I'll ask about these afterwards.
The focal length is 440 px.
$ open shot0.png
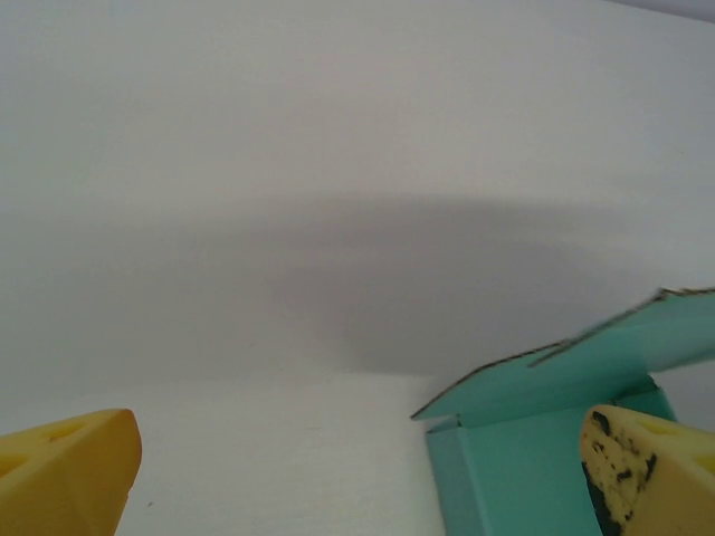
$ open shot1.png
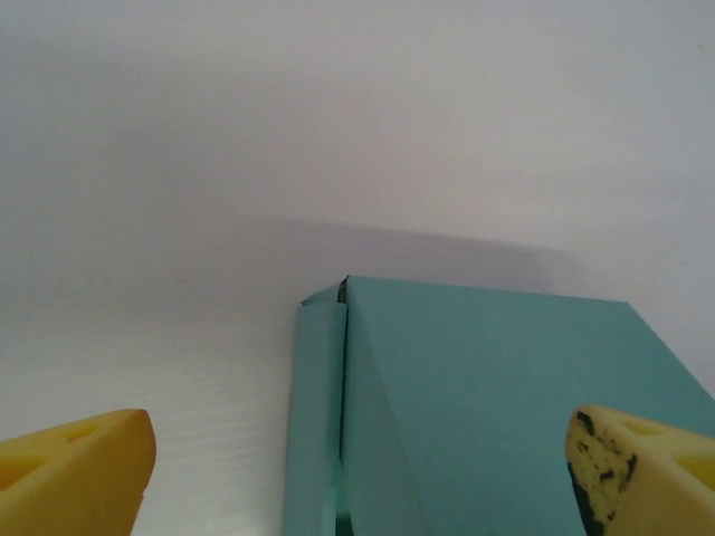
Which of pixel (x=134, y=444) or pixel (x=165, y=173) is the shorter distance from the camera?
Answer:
pixel (x=134, y=444)
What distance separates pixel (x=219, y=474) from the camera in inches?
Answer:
6.4
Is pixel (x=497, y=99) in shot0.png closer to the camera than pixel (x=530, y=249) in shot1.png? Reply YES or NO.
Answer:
NO
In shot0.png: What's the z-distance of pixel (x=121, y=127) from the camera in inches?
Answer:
11.7
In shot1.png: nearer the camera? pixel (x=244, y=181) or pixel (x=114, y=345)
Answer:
pixel (x=114, y=345)
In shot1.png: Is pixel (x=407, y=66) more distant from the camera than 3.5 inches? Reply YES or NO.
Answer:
YES
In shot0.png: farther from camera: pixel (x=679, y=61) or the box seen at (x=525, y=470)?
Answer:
pixel (x=679, y=61)
